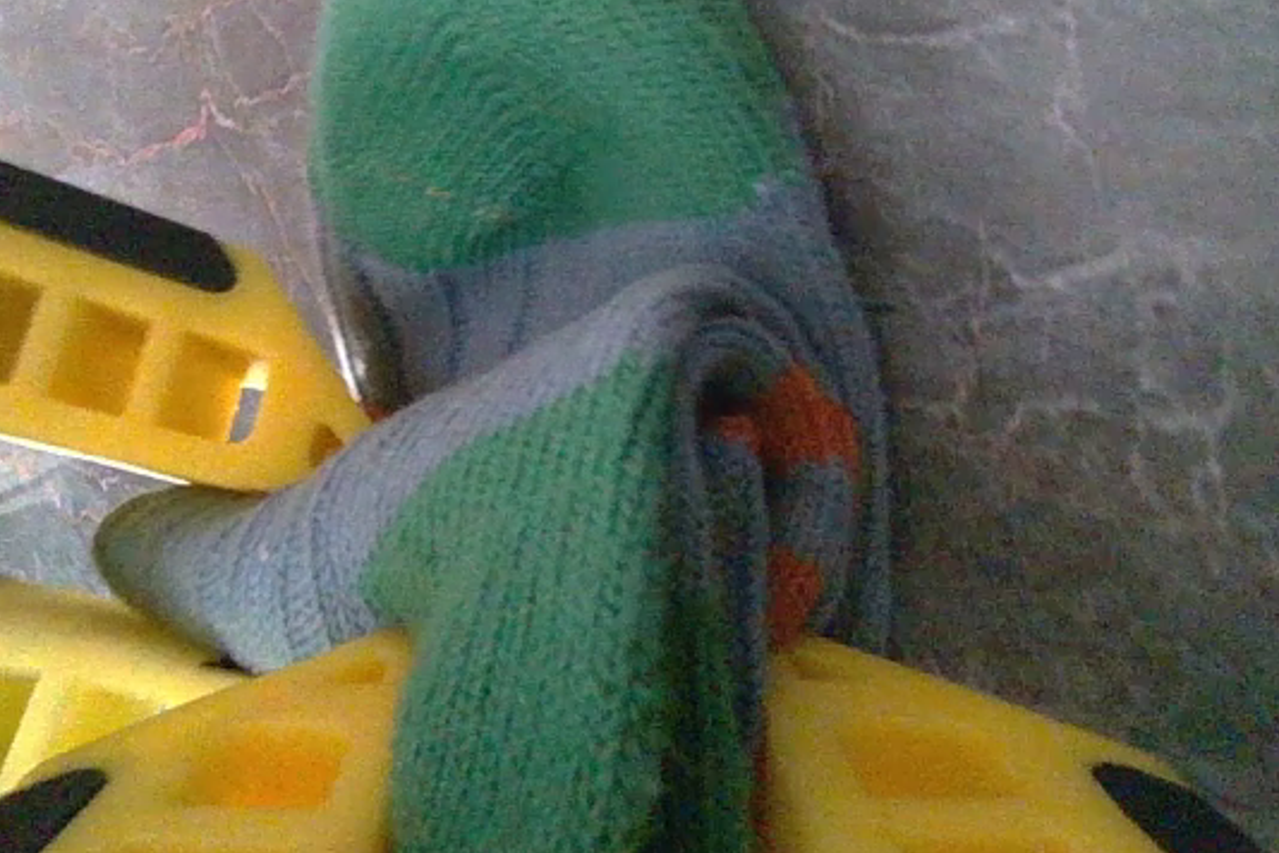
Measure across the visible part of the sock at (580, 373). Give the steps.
True size ≈ 7.3 cm
Edge pixels: (393, 815), (739, 1)
Size in pixels = sqrt((739 - 393)^2 + (815 - 1)^2) = 884 px
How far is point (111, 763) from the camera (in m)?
0.064
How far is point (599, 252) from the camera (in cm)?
9.9
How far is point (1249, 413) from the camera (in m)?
0.074
